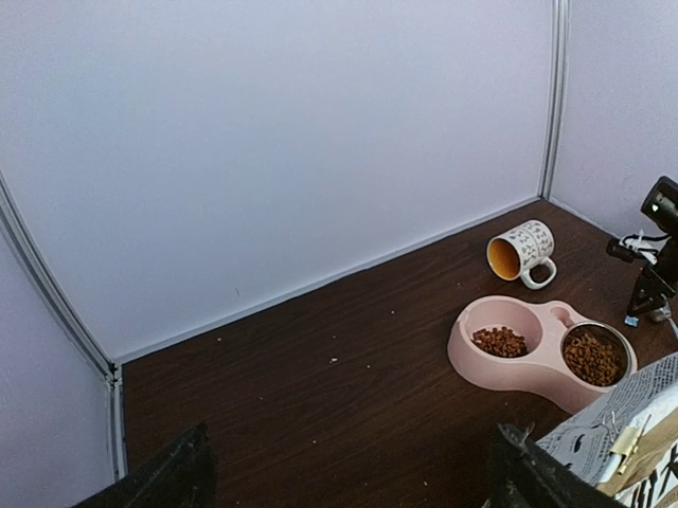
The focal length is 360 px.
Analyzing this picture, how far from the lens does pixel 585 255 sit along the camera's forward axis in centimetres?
68.0

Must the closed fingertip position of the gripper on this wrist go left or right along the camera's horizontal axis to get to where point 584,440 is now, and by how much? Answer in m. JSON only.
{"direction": "right", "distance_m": 0.185}

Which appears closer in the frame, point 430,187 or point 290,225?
point 290,225

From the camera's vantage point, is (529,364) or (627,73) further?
(627,73)

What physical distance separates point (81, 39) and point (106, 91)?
0.300 ft

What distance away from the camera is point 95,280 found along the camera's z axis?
0.500 m

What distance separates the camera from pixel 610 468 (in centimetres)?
13.2

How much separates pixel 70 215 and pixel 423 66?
66.6cm

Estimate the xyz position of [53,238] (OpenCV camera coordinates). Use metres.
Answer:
(-0.471, -0.042, 0.434)

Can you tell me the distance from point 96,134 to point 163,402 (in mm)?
422

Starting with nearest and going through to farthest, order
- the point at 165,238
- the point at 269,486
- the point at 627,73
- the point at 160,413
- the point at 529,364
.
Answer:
the point at 269,486 < the point at 529,364 < the point at 160,413 < the point at 165,238 < the point at 627,73

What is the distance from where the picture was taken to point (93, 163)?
1.389 feet

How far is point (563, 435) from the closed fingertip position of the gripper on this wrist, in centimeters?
26.0

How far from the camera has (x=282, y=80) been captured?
50.4 cm

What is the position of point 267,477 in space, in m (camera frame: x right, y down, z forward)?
(-0.102, 0.268, 0.387)

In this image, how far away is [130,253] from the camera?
51.3cm

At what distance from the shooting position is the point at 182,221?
53.5cm

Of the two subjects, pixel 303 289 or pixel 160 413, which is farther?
pixel 303 289

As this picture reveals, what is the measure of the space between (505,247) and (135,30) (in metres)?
0.725

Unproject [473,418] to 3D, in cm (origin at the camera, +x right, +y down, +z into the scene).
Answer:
(16.6, 20.5, 42.9)

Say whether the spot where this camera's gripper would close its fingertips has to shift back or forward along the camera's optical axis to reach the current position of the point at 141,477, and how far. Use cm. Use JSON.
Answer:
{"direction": "back", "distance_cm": 3.3}

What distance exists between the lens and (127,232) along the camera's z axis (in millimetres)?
497

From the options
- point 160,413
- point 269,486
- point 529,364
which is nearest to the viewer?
point 269,486

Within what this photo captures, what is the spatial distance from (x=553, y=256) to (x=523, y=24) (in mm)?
552

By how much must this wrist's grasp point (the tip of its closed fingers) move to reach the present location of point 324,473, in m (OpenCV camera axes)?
(-0.031, 0.204, 0.296)

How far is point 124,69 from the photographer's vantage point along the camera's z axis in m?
0.384

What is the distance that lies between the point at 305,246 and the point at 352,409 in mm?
321
